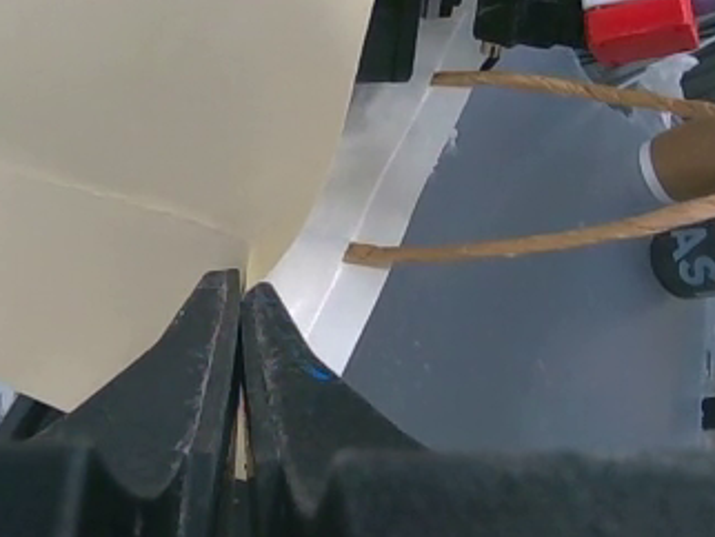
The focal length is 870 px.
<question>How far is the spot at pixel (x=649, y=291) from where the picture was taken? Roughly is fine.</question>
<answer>around 78 centimetres</answer>
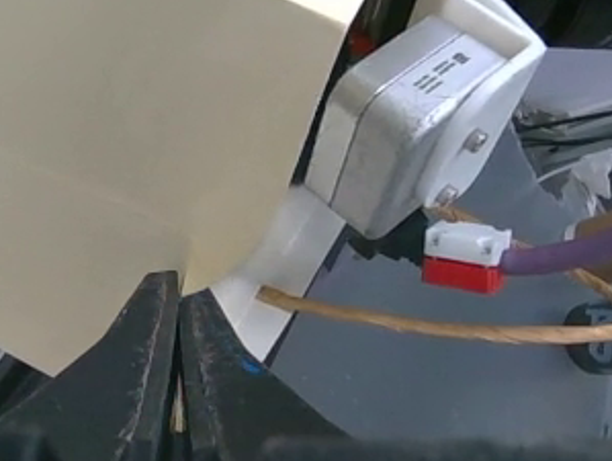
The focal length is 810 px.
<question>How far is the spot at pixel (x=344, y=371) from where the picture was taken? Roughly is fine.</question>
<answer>around 53 centimetres</answer>
